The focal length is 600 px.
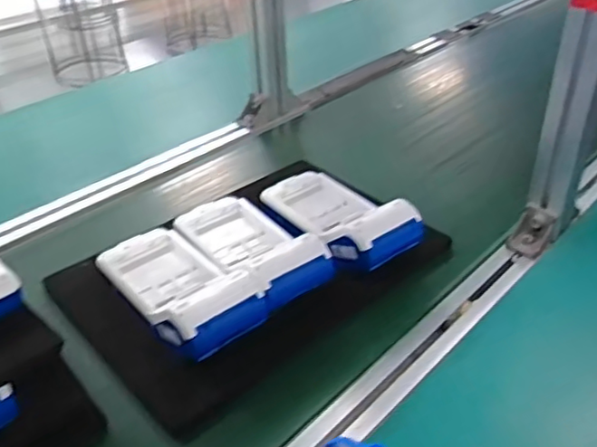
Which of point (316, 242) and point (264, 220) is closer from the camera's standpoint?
point (316, 242)

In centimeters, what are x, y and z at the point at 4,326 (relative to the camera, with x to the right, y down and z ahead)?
(-20.2, 7.1, 43.3)

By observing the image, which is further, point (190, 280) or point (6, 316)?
point (190, 280)

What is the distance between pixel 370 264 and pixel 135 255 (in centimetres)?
23.8

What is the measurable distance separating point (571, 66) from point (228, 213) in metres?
0.381

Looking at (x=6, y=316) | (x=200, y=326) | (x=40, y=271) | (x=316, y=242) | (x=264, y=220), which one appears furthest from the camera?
(x=40, y=271)

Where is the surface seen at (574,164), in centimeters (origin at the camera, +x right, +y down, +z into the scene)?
(28.0, -6.0, 58.7)

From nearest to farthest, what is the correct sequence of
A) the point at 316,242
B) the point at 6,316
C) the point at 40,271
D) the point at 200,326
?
1. the point at 6,316
2. the point at 200,326
3. the point at 316,242
4. the point at 40,271

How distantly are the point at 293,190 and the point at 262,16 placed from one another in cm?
26.4

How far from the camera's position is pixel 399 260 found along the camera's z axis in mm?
632

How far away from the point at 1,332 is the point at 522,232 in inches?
19.77

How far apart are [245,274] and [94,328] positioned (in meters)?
0.165

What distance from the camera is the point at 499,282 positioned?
2.009 ft

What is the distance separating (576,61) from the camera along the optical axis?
53.6 cm

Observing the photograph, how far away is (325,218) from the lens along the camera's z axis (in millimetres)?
662

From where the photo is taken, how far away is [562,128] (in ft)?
1.906

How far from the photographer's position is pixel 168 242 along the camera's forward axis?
24.96 inches

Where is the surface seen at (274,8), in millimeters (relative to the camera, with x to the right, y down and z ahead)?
(-32, -294, 822)

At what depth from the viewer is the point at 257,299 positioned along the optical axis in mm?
521

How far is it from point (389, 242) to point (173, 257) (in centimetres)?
21.7

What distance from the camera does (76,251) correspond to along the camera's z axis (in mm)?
1384

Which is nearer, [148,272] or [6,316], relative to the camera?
[6,316]

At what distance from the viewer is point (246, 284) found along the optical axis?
52.3cm
